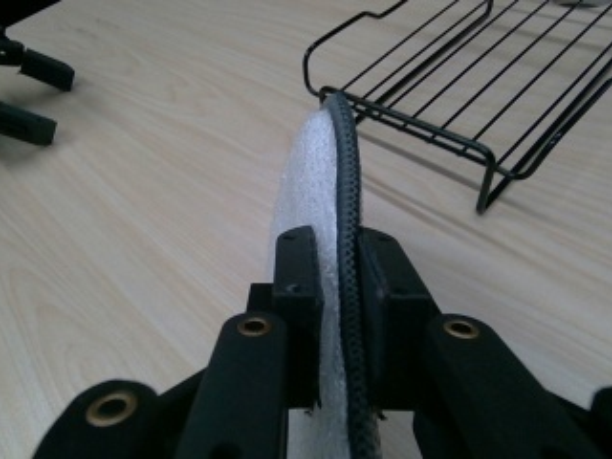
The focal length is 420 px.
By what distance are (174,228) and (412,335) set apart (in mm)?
204

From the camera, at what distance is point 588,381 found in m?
0.168

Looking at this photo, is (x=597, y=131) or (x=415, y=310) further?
(x=597, y=131)

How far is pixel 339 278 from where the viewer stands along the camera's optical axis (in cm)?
9.2

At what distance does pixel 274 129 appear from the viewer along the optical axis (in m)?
0.296

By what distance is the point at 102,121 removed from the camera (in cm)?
34.0

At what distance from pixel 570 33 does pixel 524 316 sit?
0.794 ft

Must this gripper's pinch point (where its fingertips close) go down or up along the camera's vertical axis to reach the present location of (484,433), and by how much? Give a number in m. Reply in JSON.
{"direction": "down", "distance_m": 0.018}

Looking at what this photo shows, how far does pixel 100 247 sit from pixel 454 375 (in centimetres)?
24.4

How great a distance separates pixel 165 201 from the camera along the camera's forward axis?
0.267 metres

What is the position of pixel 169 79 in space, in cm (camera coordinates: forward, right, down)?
(36.4, -12.2, -13.3)

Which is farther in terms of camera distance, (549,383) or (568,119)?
(568,119)

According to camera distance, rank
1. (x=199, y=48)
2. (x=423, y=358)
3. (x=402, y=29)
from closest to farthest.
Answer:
(x=423, y=358), (x=402, y=29), (x=199, y=48)

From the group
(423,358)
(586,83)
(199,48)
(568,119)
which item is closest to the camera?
(423,358)

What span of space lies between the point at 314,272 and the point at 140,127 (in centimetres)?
29.1

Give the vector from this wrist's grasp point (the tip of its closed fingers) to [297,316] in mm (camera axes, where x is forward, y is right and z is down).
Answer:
(-37, -7, 9)

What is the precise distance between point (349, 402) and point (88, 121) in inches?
13.79

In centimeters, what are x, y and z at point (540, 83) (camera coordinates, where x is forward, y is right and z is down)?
(28.3, 15.7, -9.8)

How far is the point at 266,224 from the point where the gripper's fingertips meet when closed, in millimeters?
134

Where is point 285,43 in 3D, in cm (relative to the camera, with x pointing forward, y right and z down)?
(37.0, -1.8, -16.7)

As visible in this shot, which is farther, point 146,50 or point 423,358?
point 146,50

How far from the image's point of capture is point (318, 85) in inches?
12.65

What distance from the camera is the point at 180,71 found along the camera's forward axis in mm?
368

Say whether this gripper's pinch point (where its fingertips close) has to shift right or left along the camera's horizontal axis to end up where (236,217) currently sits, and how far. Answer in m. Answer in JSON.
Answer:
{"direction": "left", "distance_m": 0.047}

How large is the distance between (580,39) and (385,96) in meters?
0.148

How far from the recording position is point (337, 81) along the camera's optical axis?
0.320 meters

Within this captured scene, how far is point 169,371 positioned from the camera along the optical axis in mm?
196
